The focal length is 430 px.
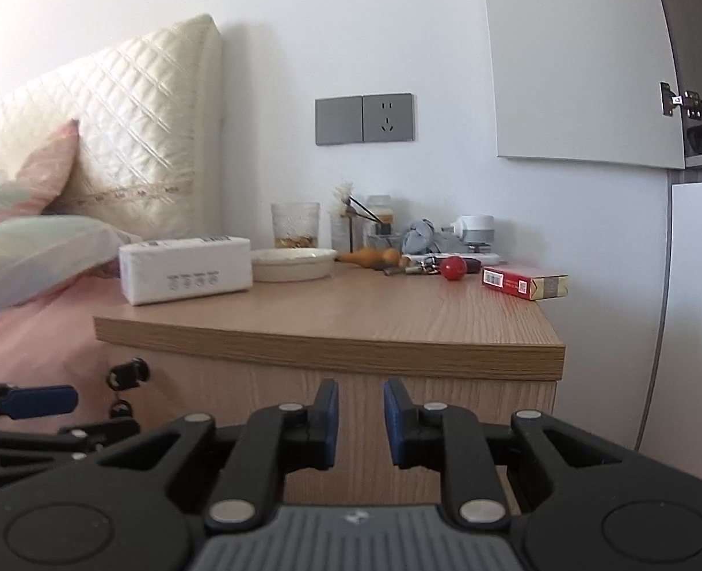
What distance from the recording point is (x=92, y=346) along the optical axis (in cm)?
44.9

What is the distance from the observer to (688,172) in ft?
1.818

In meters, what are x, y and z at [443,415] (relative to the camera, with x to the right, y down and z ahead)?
(0.022, 0.030, 0.095)

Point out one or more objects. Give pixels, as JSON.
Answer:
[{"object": "glass", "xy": [296, 225]}]

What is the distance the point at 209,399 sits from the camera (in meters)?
0.343

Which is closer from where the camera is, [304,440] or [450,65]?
[304,440]

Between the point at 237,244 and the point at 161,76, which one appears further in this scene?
the point at 161,76

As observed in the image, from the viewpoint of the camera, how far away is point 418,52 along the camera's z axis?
66.7 centimetres

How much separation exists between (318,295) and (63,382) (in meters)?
0.307

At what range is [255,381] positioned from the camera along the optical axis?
12.84 inches

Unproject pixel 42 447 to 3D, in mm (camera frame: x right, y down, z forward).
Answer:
(-130, 68, 136)

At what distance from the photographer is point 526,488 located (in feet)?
0.242

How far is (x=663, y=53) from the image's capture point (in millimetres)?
523

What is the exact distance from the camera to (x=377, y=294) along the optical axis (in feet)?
1.423

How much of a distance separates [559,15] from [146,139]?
0.757 m

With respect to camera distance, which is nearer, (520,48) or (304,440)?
(304,440)

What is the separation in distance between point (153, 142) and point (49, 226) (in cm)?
26.3

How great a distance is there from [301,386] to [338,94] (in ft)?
1.900
